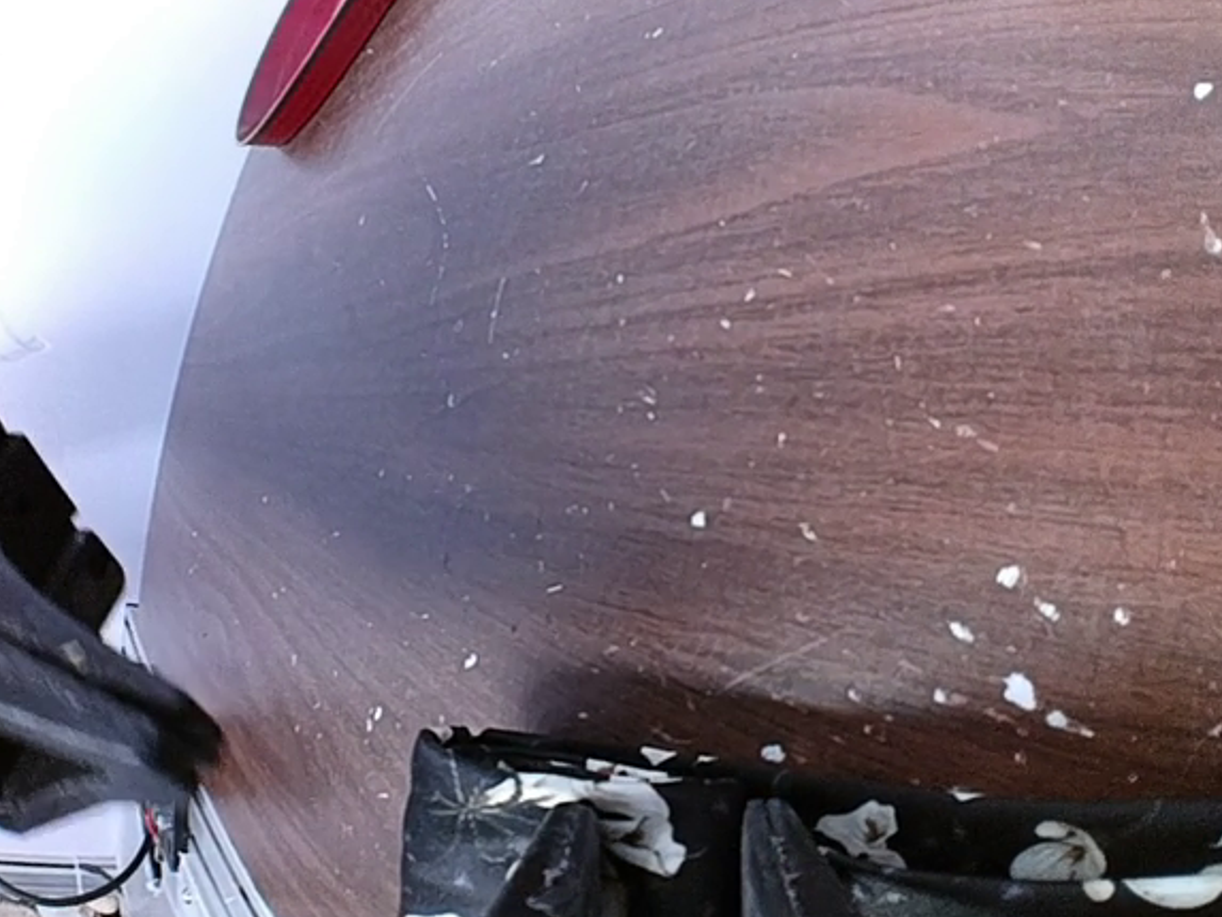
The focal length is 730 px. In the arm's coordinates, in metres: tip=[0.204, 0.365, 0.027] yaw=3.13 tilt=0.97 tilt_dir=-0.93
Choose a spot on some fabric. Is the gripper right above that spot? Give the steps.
Fabric: pixel (958, 877)
Spot straight below the gripper: (669, 835)
Offset right in the picture ≈ 0.039 m
Offset up in the picture ≈ -0.005 m
Picture right, in the arm's axes = (cos(yaw), sin(yaw)) = (cos(3.13), sin(3.13)) = (-1.000, 0.012)
Picture up, in the arm's axes = (-sin(yaw), cos(yaw)) = (-0.012, -1.000)
Move = offset right × picture right + offset up × picture up = 0.039 × (-1.000, 0.012) + (-0.005) × (-0.012, -1.000) = (-0.039, 0.005) m
New position = tip + move = (0.204, 0.365) + (-0.039, 0.005) = (0.165, 0.370) m
Length of the move = √((-0.039)² + 0.005²) = 0.039 m
Lined up (within 0.02 m)? 0.039 ≥ 0.02, so no
